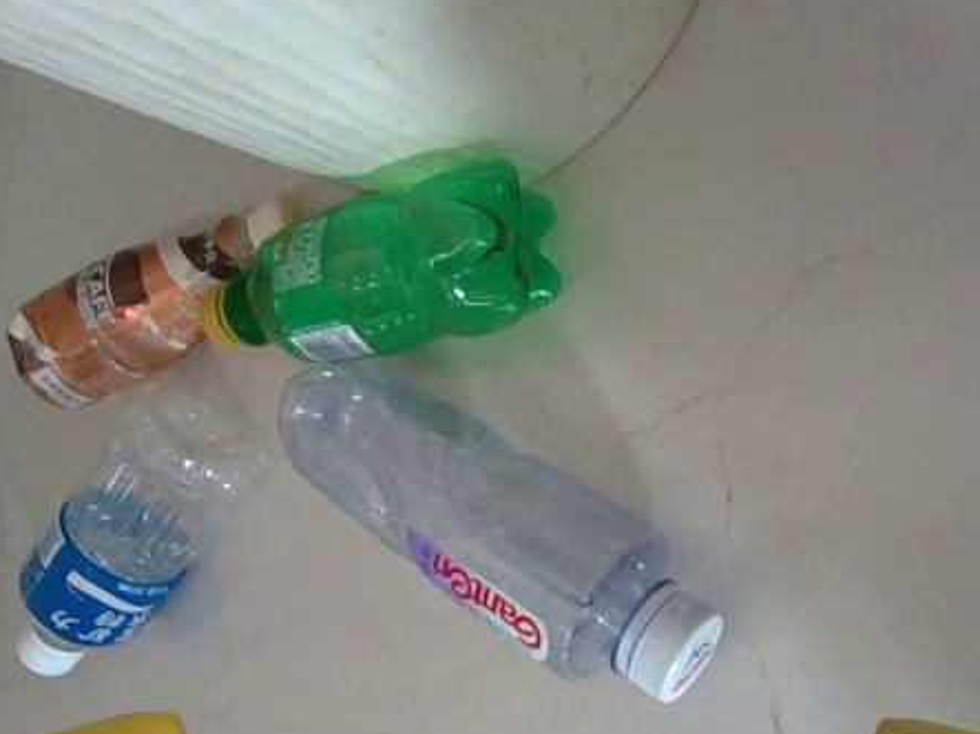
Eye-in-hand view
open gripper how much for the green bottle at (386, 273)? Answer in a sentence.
The green bottle at (386, 273) is approximately 0.055 metres in width.
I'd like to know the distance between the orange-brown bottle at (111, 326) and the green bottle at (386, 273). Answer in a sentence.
The segment joining the orange-brown bottle at (111, 326) and the green bottle at (386, 273) has a length of 0.169 metres.
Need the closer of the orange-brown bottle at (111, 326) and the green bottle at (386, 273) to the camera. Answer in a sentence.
In this photo, of the orange-brown bottle at (111, 326) and the green bottle at (386, 273), the one closer to the camera is the green bottle.
